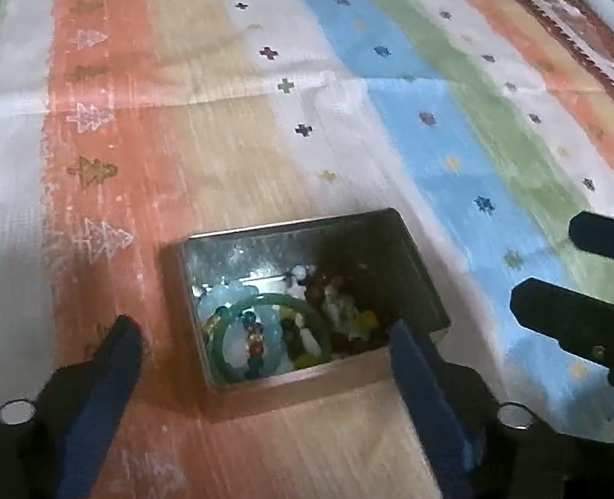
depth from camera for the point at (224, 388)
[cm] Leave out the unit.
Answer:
21.1
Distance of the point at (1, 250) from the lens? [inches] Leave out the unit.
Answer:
10.6
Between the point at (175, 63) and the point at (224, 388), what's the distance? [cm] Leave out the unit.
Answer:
33.7
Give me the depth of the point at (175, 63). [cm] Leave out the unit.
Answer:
41.8
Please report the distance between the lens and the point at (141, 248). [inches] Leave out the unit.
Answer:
11.9
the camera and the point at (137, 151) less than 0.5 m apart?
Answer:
Yes
